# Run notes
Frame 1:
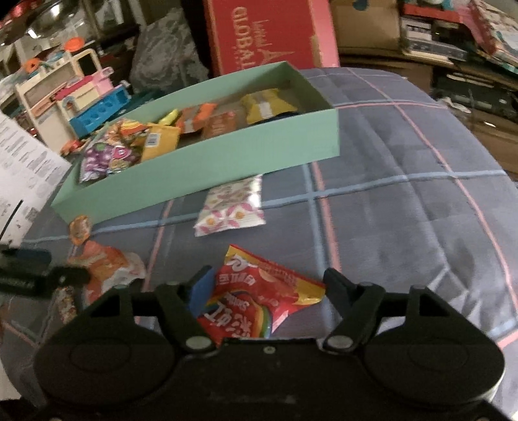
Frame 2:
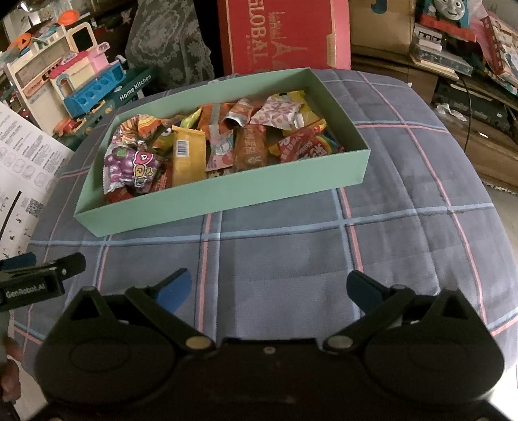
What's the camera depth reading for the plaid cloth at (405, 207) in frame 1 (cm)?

18.6 centimeters, roughly.

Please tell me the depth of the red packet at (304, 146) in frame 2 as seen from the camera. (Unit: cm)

It's roughly 27.4 centimeters from the lens.

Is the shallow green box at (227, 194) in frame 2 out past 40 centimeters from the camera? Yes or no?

no

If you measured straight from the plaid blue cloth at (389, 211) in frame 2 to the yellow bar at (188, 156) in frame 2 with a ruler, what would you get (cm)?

I'd say 26.1 centimeters.

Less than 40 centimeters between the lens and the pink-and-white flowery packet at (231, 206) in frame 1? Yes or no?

yes

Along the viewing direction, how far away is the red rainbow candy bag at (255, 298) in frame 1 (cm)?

About 12.3 centimeters from the camera.

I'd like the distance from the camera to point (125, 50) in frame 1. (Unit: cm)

About 94.6 centimeters from the camera.

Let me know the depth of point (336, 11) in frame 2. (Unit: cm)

Roughly 42.3 centimeters.

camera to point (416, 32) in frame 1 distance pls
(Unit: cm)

About 45.1 centimeters from the camera.

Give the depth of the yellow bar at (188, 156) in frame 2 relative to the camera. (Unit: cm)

29.9 centimeters.

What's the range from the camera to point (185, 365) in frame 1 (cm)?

Point (185, 365) in frame 1 sits about 4.6 centimeters away.

